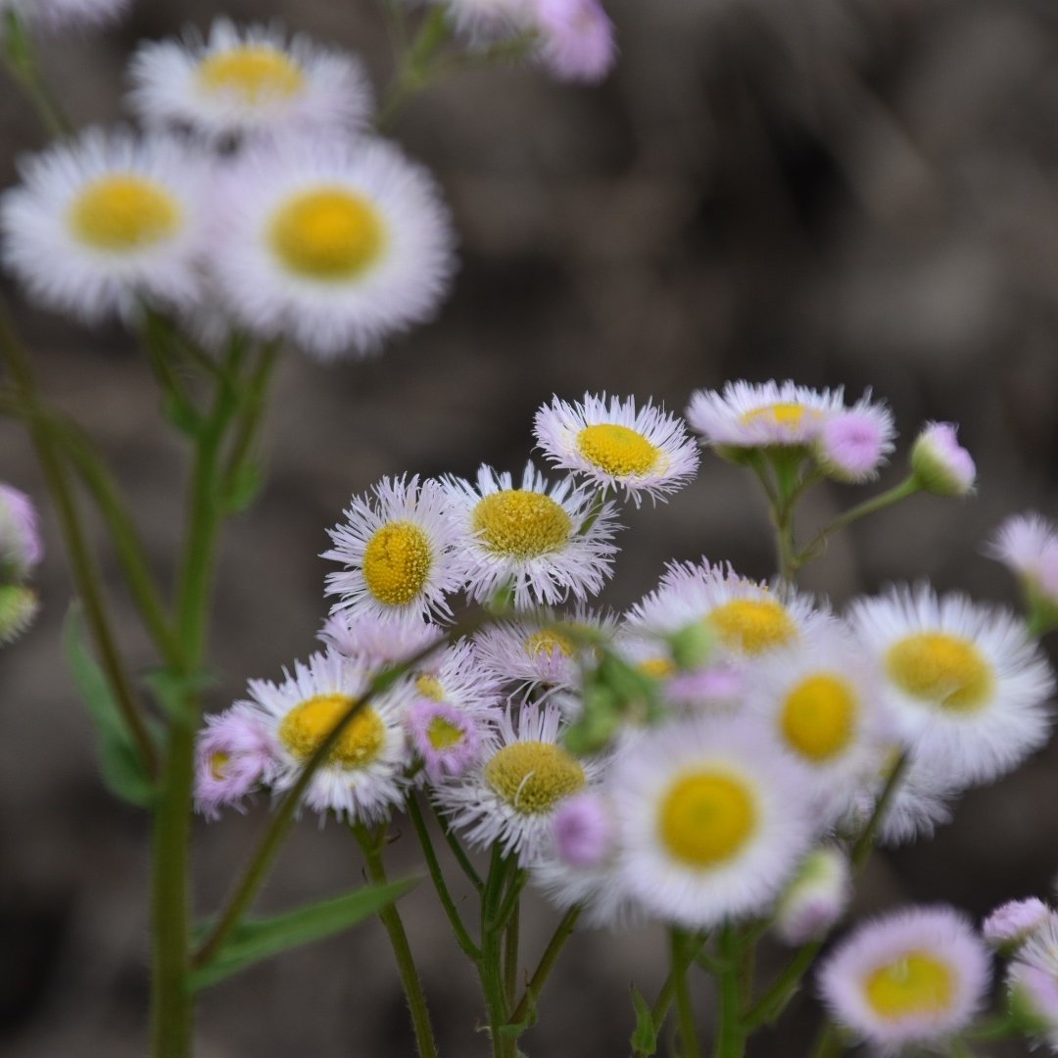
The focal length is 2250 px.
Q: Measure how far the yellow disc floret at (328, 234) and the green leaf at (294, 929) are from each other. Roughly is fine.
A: About 6 centimeters, straight-line.
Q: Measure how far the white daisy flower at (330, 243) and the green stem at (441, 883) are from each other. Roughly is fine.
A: About 7 centimeters, straight-line.
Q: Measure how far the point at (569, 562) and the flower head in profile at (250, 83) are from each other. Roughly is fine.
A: About 7 centimeters, straight-line.
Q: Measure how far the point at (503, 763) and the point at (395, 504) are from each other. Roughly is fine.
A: About 4 centimeters, straight-line.
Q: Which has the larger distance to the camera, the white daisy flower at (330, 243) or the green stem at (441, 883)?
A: The green stem is the farther one.
